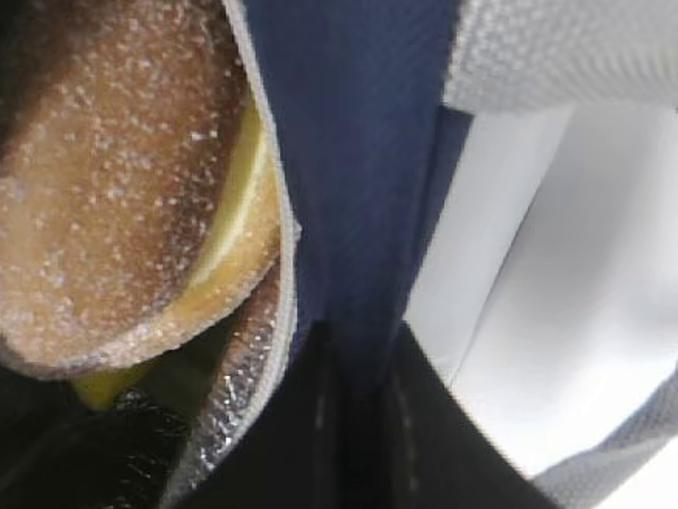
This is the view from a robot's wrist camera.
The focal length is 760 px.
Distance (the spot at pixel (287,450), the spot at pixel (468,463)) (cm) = 1.9
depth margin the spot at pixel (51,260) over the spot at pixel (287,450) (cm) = 5.9
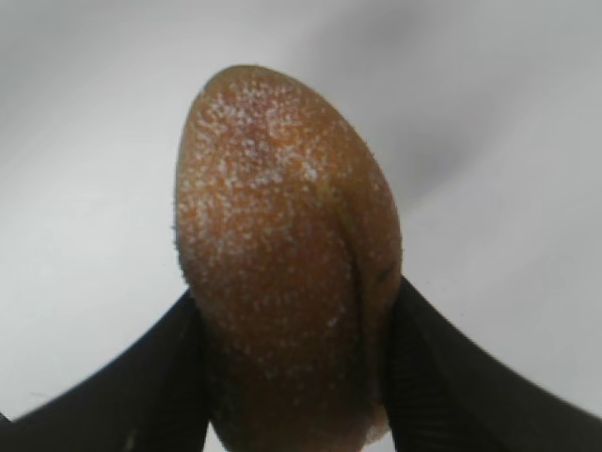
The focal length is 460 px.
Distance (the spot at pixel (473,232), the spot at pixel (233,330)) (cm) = 22.8
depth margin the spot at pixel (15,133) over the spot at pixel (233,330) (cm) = 14.7
